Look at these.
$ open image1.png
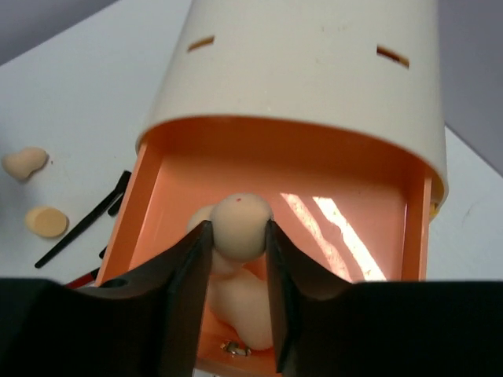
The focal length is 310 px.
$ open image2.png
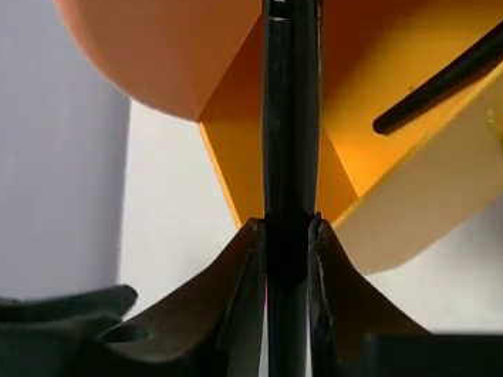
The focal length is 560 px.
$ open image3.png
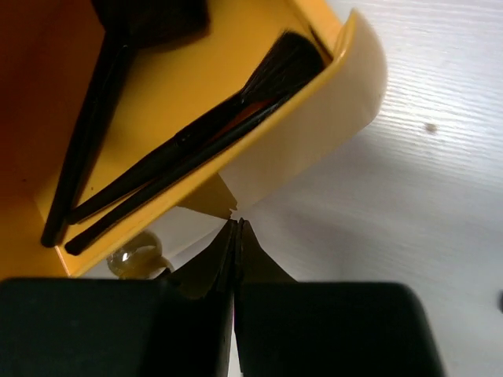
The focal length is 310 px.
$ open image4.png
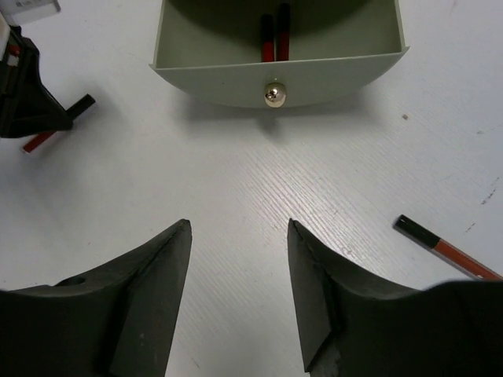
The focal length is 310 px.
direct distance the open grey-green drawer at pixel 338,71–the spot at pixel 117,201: 0.266 m
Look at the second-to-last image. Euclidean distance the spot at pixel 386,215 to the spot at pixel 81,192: 0.202 m
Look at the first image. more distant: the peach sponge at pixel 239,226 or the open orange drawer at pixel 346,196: the open orange drawer
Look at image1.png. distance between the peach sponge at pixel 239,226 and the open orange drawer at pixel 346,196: 0.098 m
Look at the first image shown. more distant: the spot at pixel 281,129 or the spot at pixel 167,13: the spot at pixel 167,13
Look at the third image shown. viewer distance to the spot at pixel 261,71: 0.117 m
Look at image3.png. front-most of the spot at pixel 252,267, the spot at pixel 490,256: the spot at pixel 252,267
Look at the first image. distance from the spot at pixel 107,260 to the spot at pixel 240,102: 0.130 m
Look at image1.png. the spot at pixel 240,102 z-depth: 0.157 m
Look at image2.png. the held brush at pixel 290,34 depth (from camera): 0.115 m
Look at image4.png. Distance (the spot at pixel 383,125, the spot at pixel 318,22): 0.135 m
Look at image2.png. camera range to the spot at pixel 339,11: 0.273 m
